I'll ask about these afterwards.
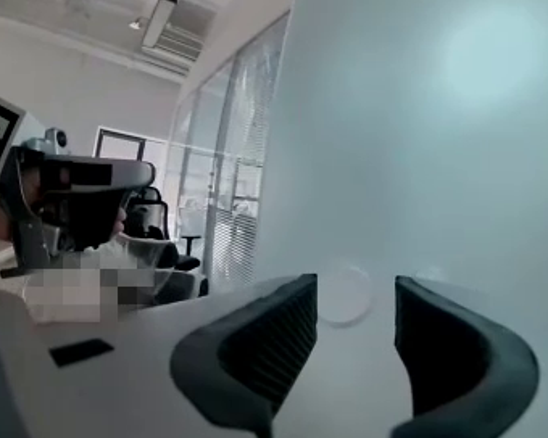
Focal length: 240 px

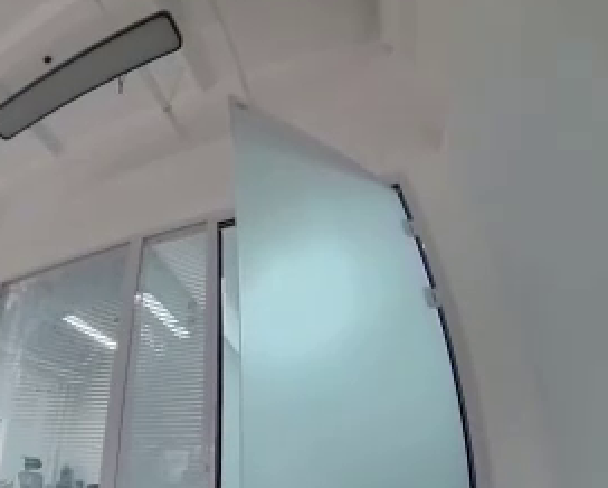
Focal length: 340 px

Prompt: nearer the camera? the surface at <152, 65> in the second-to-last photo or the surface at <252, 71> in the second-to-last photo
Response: The surface at <252, 71> in the second-to-last photo.

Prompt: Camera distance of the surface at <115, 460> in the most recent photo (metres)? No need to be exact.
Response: 1.0 m.

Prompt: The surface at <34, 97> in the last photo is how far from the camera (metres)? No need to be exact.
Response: 1.3 m.

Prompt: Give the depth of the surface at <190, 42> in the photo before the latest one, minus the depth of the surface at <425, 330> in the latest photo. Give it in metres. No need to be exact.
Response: 2.0 m.

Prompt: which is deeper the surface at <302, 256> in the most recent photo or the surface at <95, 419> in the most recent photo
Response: The surface at <95, 419> in the most recent photo.

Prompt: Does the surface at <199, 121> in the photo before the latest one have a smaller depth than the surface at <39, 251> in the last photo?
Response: No.

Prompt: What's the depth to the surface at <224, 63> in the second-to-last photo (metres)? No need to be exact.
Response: 2.2 m.

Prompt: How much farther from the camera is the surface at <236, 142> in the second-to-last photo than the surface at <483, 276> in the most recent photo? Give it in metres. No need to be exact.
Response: 0.4 m.

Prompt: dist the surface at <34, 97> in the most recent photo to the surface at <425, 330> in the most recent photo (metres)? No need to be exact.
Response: 2.0 m.

